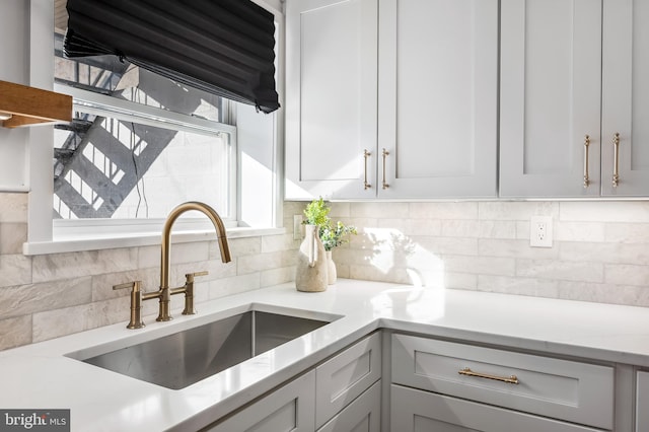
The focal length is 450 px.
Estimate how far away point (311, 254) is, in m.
1.942
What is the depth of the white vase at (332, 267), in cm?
213.3
